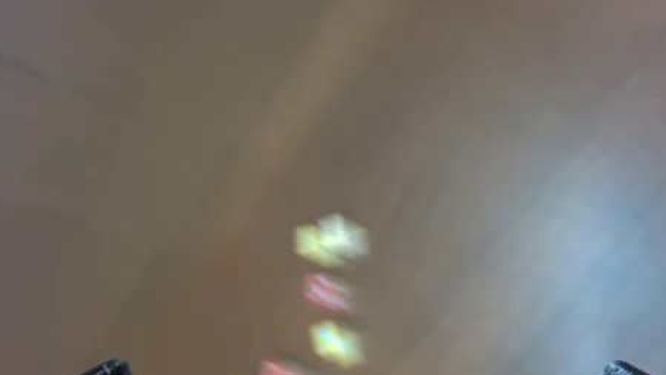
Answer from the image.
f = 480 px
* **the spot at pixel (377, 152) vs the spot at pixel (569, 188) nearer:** spot at pixel (569, 188)
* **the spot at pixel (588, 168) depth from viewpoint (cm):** 39.8
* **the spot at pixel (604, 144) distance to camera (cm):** 39.4
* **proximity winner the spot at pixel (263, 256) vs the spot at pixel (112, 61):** spot at pixel (112, 61)
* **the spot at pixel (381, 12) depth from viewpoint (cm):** 57.9
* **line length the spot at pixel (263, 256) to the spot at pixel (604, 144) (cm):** 40.2
